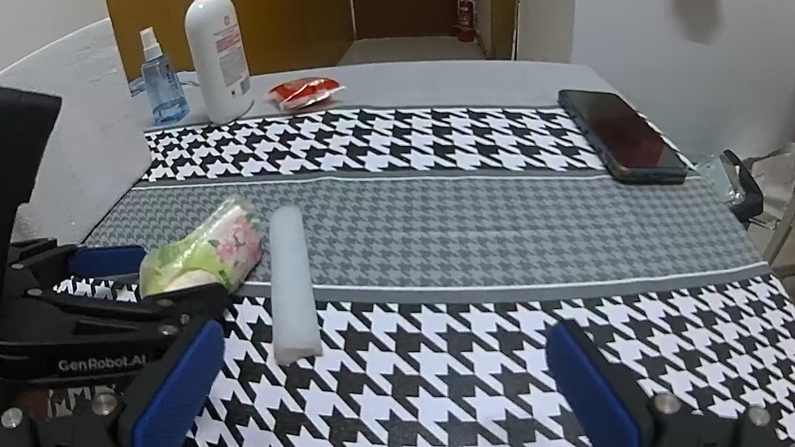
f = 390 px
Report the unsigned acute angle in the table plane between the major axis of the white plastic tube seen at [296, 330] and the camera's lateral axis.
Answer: 76°
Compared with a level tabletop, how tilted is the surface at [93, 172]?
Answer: 89°
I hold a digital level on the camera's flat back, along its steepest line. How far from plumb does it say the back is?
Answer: 40°
